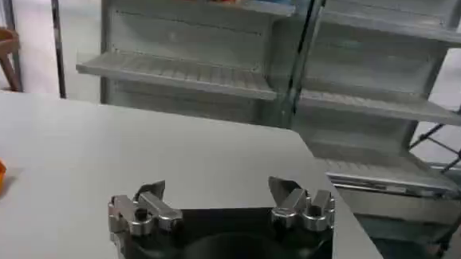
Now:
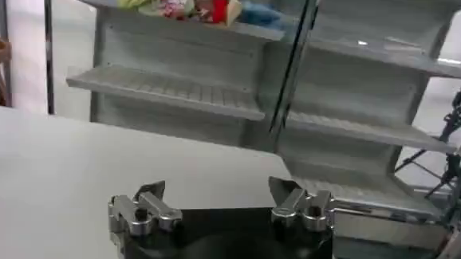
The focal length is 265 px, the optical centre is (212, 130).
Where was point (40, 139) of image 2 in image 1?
[58, 122]
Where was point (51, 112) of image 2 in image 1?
[63, 97]
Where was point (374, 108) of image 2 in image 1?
[388, 84]
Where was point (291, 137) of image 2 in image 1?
[304, 116]
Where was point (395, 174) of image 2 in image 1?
[410, 151]
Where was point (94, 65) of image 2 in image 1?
[102, 51]
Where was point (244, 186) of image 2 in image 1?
[263, 162]
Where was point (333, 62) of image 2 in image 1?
[346, 37]
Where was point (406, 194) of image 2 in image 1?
[421, 169]
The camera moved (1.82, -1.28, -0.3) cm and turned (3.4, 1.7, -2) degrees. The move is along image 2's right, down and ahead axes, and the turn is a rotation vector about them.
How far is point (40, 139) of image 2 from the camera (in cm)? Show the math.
In image 1: (58, 122)
Lens distortion: small
With the camera's turn undone = (58, 122) rotated by (-3.4, -1.7, 2) degrees = (48, 132)
Parallax in x = 48 - 40 = 8 px, too small to triangulate
Estimated depth ≈ 52.0 cm
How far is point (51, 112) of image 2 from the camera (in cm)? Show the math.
In image 1: (63, 97)
Lens distortion: small
With the camera's turn undone = (63, 97) rotated by (-3.4, -1.7, 2) degrees = (54, 107)
Parallax in y = 107 - 112 = -5 px, too small to triangulate
Estimated depth ≈ 111.0 cm
